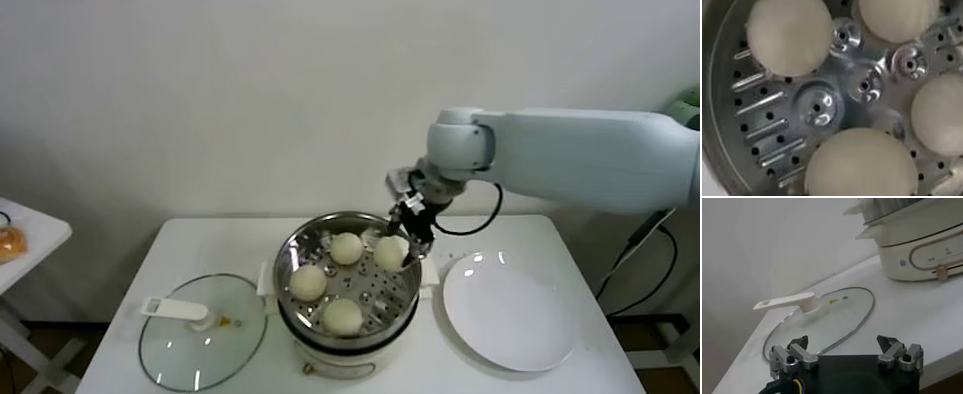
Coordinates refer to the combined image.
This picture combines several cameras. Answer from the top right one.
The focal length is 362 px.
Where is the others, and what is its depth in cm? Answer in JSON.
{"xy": [789, 23], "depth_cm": 28.9}
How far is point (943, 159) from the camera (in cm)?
35.0
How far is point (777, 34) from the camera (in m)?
0.289
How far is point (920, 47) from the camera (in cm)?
35.6
